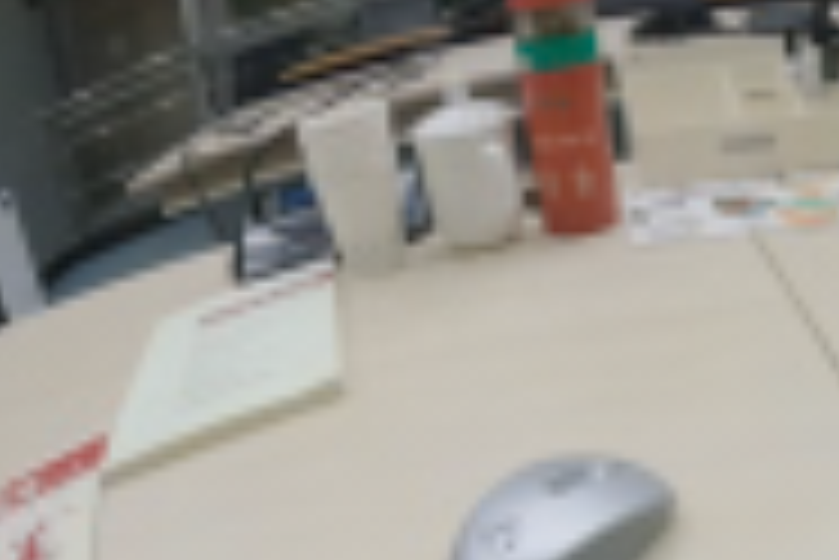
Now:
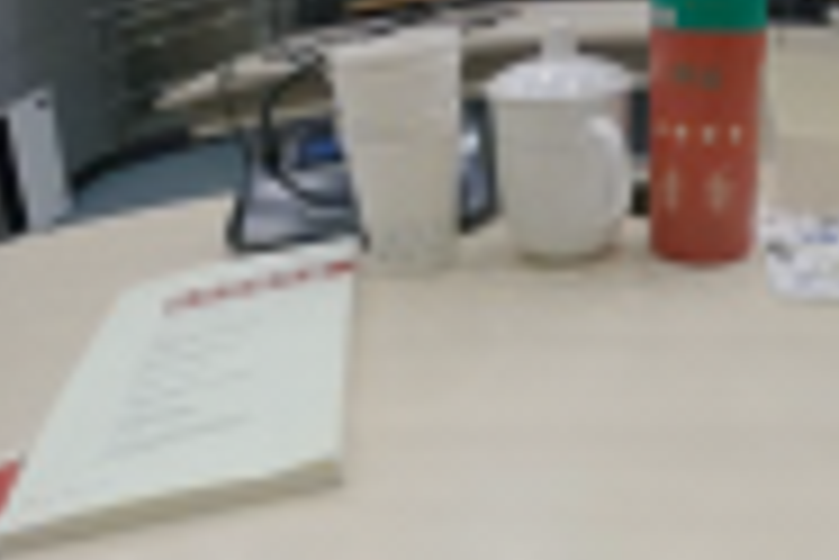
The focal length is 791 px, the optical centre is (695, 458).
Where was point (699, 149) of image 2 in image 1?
[566, 154]
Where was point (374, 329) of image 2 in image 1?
[354, 309]
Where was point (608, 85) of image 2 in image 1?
[496, 119]
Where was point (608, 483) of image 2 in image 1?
[511, 366]
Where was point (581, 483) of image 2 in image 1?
[494, 369]
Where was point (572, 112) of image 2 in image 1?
[472, 143]
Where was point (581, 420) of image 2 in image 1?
[495, 337]
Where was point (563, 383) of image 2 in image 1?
[484, 320]
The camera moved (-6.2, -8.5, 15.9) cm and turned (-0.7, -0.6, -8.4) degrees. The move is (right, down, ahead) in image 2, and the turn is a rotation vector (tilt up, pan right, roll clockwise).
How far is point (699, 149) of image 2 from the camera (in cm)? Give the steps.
Match in image 1: (566, 154)
Lens distortion: too large to triangulate
Estimated depth ≈ 42.2 cm
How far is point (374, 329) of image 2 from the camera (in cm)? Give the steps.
Match in image 1: (354, 309)
Lens distortion: too large to triangulate
Estimated depth ≈ 39.7 cm
